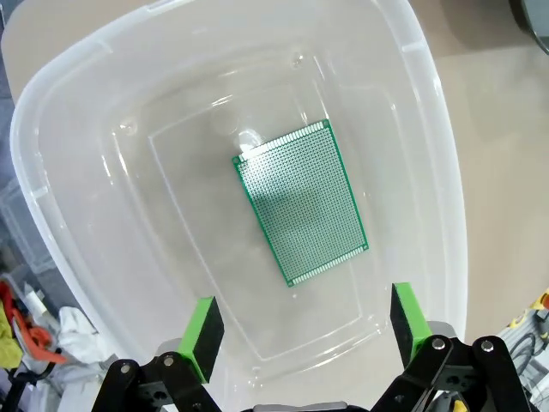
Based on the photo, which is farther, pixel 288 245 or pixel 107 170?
pixel 288 245

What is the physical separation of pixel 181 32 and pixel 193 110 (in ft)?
0.27

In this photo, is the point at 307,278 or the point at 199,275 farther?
the point at 307,278

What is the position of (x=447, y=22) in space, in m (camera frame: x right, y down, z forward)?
(0.168, -0.183, 0.230)

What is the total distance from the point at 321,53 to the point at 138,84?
13.3 centimetres

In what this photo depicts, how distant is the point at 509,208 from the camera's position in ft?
1.01

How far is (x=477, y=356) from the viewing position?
3.21 inches

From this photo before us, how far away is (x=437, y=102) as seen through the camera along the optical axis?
13.9 cm

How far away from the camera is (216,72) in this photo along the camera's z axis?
20.7cm

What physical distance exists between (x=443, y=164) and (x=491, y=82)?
207 mm

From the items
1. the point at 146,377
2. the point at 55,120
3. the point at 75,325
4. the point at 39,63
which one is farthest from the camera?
the point at 75,325

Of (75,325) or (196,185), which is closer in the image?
(196,185)

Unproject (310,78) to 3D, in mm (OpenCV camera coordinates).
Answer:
(28, -101, 222)

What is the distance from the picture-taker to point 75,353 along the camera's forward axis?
4.011ft

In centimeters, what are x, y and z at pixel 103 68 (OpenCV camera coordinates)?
(-8.3, -6.9, 12.4)

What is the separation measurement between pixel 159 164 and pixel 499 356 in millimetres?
230

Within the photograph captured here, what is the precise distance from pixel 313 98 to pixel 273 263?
13.8 cm

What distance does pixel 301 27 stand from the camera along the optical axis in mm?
191

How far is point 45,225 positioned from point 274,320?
21.5cm

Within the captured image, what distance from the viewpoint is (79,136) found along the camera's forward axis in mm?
164

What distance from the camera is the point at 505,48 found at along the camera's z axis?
0.25 m

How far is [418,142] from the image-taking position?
0.535 ft

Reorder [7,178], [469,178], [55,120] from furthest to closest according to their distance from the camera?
[7,178] → [469,178] → [55,120]
